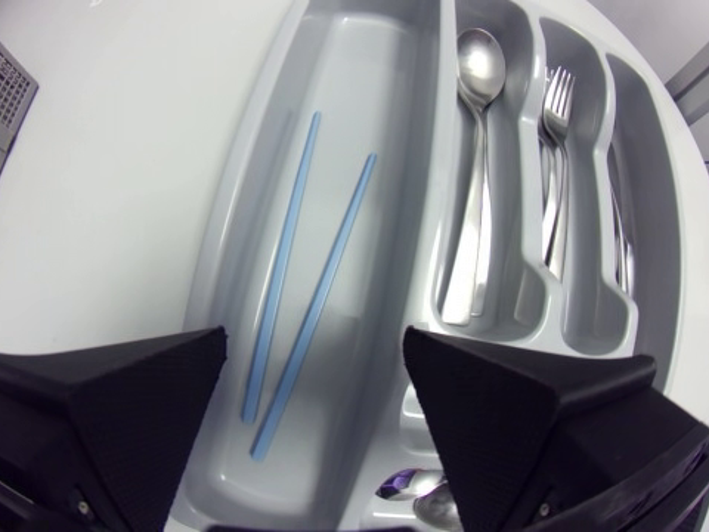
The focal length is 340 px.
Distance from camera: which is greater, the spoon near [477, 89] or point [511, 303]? The spoon near [477, 89]
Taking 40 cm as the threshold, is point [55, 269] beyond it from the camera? No
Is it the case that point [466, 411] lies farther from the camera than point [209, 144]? No
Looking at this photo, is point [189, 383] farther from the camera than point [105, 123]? No
